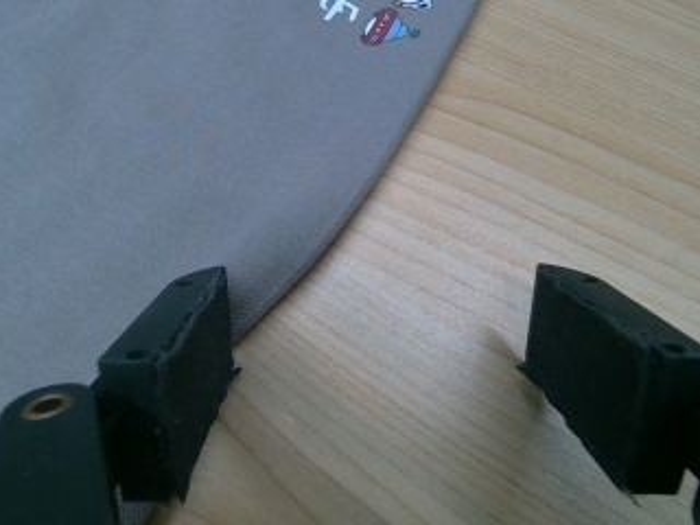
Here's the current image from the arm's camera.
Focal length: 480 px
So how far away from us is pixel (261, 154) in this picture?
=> Looks like 13.5 centimetres.
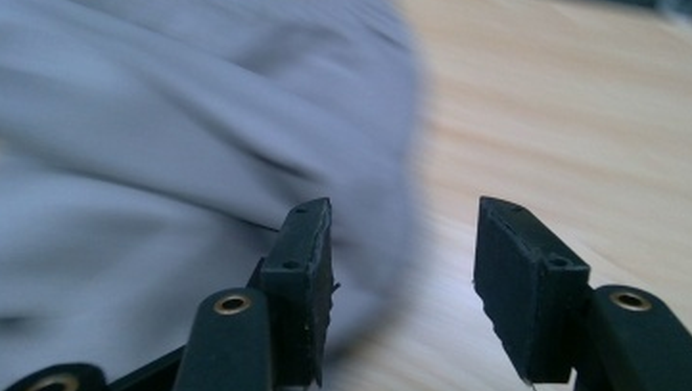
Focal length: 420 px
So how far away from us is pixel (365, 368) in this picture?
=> Looks like 15.4 centimetres.
